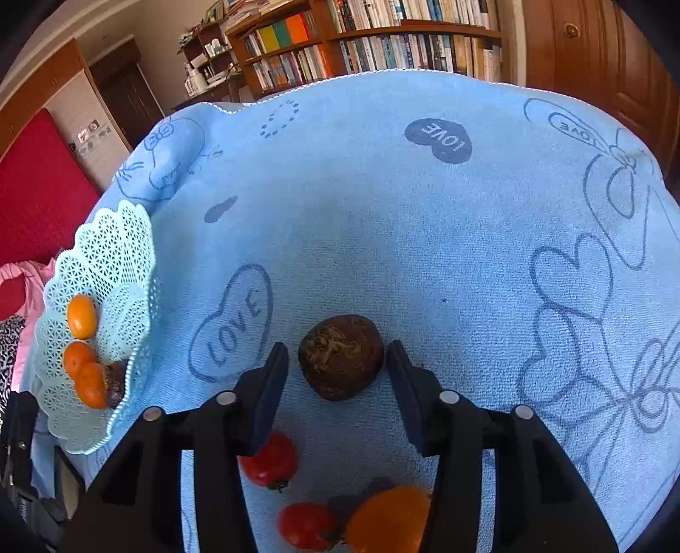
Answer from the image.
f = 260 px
Quick one: is the brown fruit @ 340,356 under 0.78 inches wide? Answer: No
Distance of the brown fruit @ 340,356 from the lens? Answer: 4.3 inches
